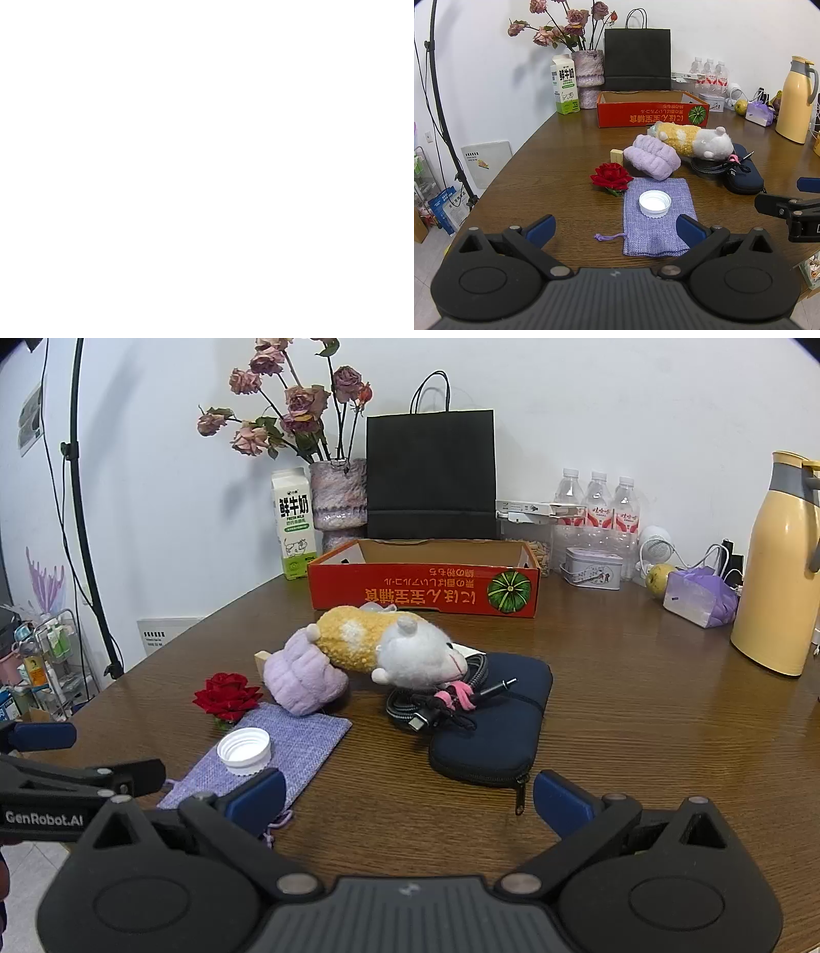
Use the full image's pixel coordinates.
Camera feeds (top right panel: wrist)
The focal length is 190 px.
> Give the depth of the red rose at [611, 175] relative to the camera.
269 mm or so.
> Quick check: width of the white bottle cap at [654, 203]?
The white bottle cap at [654, 203]: about 42 mm.
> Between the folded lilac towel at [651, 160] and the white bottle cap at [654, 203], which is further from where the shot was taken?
The folded lilac towel is deeper.
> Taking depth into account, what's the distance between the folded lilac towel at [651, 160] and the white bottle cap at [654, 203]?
Close to 71 mm.
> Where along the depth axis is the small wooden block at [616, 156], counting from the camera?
About 330 mm.
